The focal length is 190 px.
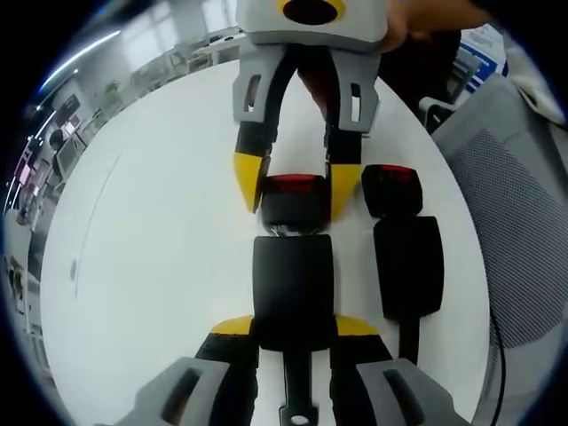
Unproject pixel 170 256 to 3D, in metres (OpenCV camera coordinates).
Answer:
(-0.111, 0.029, 0.146)

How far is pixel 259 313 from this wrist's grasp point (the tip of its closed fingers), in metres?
0.03

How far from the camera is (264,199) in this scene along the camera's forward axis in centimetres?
14.2

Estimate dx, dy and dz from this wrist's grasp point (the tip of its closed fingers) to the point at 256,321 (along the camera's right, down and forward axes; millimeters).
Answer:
(-23, -5, -21)

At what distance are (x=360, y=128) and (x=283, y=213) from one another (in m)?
0.08

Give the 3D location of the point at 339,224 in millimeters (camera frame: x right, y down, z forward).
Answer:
(40, -1, 155)

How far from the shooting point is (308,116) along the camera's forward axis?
221 millimetres

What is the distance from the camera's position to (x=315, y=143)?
197 millimetres

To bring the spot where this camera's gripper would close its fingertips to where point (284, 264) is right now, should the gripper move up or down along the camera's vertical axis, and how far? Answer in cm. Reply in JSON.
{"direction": "up", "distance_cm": 3.7}

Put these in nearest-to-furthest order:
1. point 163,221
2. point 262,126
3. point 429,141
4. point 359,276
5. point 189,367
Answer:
point 189,367
point 262,126
point 359,276
point 163,221
point 429,141

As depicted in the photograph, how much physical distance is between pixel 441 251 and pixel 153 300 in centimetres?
24.4

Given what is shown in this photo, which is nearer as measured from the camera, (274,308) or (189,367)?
(189,367)

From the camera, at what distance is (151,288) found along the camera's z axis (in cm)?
13.2

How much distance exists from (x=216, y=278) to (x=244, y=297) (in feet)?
0.09

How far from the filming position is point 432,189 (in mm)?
168

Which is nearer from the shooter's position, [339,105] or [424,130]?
[339,105]

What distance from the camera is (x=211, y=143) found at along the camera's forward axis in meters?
0.21

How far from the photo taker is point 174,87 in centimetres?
36.0

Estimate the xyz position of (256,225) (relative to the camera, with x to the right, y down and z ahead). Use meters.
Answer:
(-0.029, 0.000, 0.157)

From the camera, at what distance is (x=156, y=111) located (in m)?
0.29

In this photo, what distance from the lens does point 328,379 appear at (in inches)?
4.05

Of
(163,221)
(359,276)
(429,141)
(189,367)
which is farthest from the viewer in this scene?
(429,141)

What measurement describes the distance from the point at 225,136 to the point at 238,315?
0.21 metres

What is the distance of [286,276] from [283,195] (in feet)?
0.21

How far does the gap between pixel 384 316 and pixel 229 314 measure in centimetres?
11.6

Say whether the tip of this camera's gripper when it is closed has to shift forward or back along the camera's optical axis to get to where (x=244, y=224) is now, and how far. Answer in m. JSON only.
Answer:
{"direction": "forward", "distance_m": 0.043}

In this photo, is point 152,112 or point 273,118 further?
point 152,112
